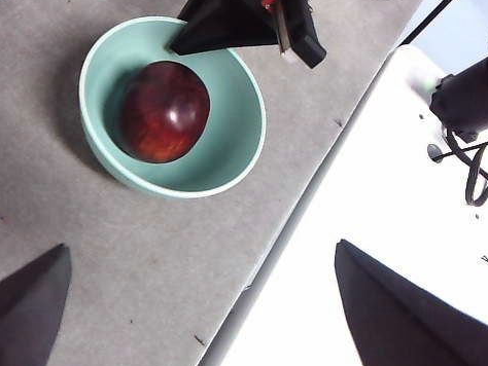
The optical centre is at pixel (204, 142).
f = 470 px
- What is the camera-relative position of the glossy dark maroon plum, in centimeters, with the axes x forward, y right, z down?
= (28.2, -2.3, -2.2)
